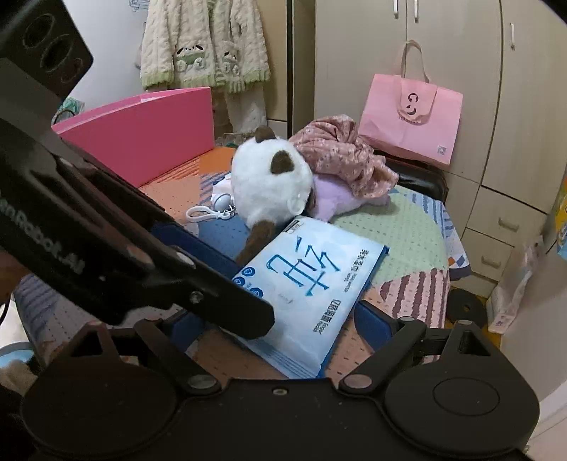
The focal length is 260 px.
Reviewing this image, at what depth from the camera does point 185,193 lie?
11.28 inches

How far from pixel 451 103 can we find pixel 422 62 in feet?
0.60

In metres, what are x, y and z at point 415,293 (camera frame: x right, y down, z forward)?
(0.095, 0.032, 0.166)

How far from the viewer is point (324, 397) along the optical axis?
0.05m

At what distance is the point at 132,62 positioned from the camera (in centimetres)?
101.8

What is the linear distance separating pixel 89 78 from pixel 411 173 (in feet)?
5.02

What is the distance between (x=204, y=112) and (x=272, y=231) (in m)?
0.28

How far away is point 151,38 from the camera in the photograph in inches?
24.46

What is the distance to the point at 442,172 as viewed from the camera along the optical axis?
2.343 ft

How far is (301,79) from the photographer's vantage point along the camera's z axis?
2.633 feet

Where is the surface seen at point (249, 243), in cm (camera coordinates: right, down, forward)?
(-2.0, -0.3, 17.6)

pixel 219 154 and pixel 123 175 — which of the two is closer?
pixel 123 175

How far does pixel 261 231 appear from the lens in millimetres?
186

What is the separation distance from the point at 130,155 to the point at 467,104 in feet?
3.05

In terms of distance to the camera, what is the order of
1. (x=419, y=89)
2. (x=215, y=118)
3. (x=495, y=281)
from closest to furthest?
1. (x=419, y=89)
2. (x=495, y=281)
3. (x=215, y=118)

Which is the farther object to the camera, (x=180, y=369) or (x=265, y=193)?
(x=265, y=193)

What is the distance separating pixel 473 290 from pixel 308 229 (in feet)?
3.77

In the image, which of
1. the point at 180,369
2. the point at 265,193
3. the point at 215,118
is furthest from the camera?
the point at 215,118

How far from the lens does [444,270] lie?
0.19 metres

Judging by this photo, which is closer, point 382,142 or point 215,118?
point 382,142

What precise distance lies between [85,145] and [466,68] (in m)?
0.98

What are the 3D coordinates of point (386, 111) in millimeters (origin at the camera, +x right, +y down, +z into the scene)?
(329, -422, 690)

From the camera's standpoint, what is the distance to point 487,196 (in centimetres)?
72.2
